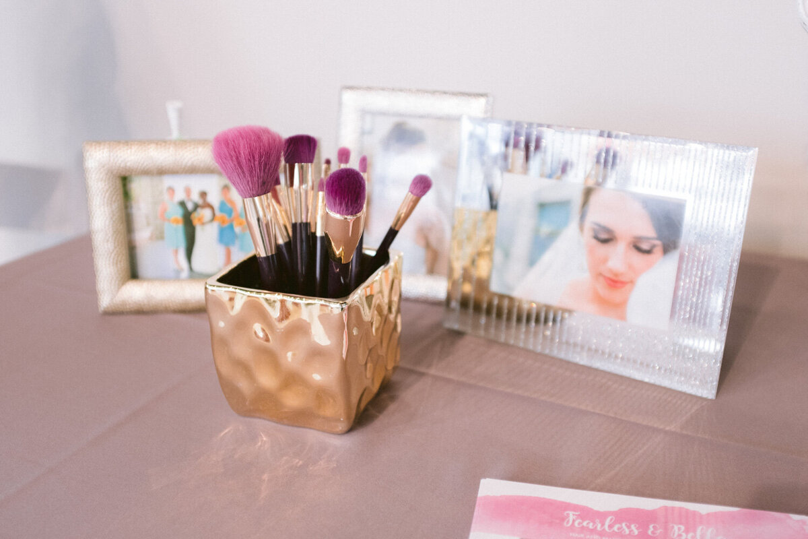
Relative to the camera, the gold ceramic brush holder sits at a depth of fifty-six centimetres.
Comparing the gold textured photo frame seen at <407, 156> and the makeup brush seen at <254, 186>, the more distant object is the gold textured photo frame.
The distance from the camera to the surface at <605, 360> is sixty-six centimetres.
